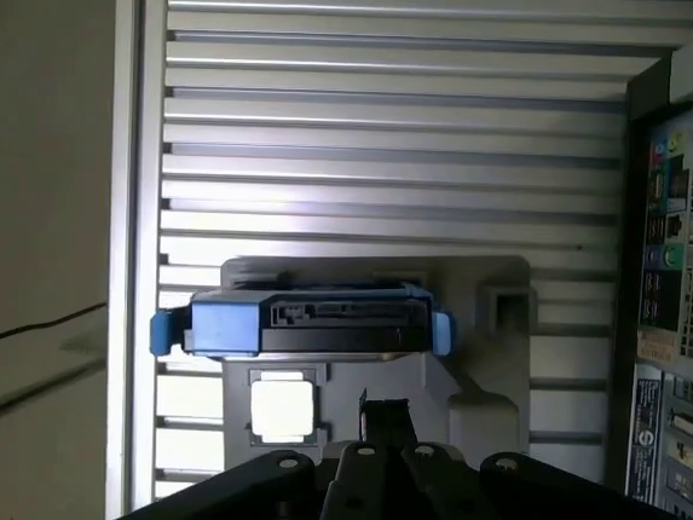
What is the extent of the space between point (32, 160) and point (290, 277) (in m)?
1.07

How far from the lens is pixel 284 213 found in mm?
340

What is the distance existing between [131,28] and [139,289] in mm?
185

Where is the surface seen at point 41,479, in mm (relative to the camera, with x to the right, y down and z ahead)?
(-733, 528, 1121)

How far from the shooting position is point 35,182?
43.64 inches

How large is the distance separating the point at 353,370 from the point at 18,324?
1.10 m

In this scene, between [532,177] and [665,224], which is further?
[532,177]

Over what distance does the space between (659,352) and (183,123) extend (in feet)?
1.15

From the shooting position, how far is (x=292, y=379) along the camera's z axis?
32.0cm

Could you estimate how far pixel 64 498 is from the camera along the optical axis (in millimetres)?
1122

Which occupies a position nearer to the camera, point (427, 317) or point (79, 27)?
point (427, 317)

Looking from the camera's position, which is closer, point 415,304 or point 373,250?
point 415,304

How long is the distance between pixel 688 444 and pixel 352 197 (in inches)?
10.10

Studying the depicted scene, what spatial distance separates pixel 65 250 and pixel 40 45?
0.48 m

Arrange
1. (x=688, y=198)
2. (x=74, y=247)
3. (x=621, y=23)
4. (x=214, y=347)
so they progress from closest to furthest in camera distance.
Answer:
(x=214, y=347) < (x=688, y=198) < (x=621, y=23) < (x=74, y=247)

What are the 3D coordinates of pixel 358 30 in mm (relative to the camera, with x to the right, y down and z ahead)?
(8, -160, 337)

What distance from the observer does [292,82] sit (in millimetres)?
340

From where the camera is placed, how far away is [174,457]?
1.118 ft

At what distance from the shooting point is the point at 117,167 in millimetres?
340

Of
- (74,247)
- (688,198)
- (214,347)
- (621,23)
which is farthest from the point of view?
(74,247)

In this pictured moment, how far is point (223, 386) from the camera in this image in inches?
13.12

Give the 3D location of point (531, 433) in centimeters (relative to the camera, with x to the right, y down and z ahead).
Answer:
(13.2, 12.4, 33.6)

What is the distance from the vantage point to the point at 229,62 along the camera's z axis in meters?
0.34
